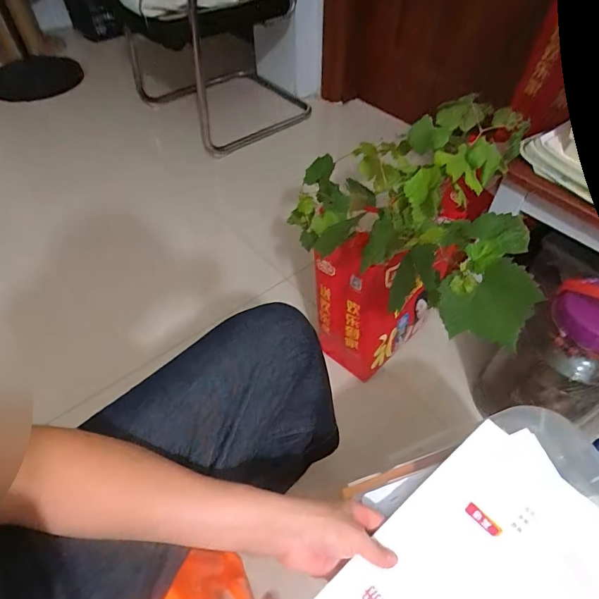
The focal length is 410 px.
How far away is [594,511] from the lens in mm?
413

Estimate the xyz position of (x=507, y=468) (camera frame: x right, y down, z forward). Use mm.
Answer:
(225, 184, 448)

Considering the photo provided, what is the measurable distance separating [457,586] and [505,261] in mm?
320

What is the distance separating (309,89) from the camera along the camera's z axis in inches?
71.24

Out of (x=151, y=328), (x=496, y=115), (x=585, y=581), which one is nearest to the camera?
(x=585, y=581)

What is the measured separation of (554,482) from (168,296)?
117.9 cm

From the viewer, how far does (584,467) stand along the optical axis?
0.476 meters

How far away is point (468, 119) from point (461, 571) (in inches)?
26.59

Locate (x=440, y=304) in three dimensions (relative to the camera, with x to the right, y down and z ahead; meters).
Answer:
(0.153, 0.006, 0.448)

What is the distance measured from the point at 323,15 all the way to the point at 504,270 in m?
1.723

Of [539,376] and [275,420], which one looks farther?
[539,376]

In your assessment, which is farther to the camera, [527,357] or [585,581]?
[527,357]

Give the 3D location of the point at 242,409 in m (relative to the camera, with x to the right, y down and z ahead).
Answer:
(-0.058, 0.112, 0.421)

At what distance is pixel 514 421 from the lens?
0.522 m

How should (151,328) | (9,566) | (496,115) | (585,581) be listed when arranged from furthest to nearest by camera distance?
1. (151,328)
2. (496,115)
3. (585,581)
4. (9,566)

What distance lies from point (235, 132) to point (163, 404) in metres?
1.184

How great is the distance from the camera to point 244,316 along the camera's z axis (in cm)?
48.3

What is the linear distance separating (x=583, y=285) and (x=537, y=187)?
7.27 inches

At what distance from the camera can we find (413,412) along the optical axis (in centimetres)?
85.6

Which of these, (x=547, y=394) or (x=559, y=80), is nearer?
(x=547, y=394)

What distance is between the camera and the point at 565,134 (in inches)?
25.63

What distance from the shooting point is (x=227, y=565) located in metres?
0.701

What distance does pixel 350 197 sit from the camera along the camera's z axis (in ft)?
2.421
